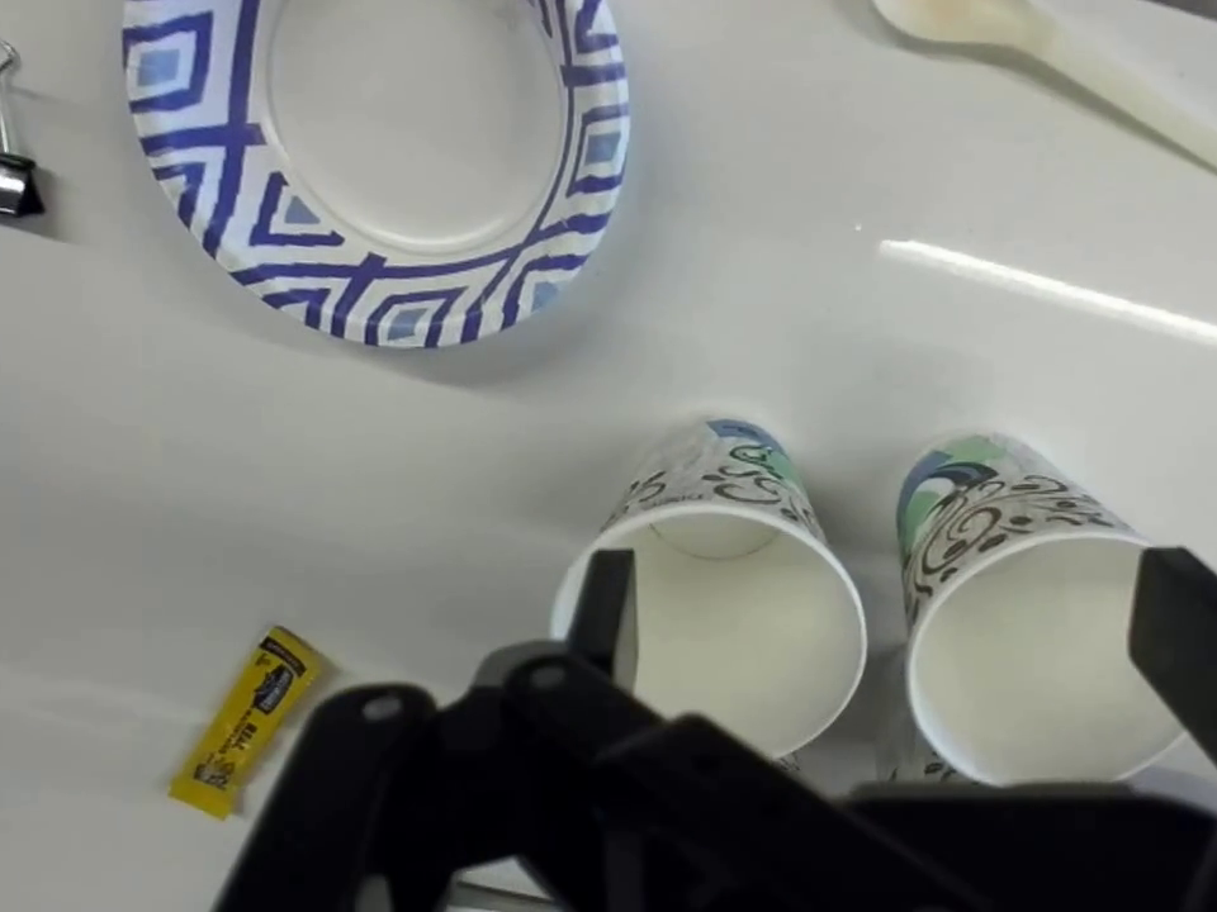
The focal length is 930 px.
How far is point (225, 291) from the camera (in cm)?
33.8
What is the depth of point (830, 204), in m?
0.321
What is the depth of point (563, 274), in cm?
29.8
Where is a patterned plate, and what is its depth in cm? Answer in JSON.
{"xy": [405, 298], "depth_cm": 31.3}
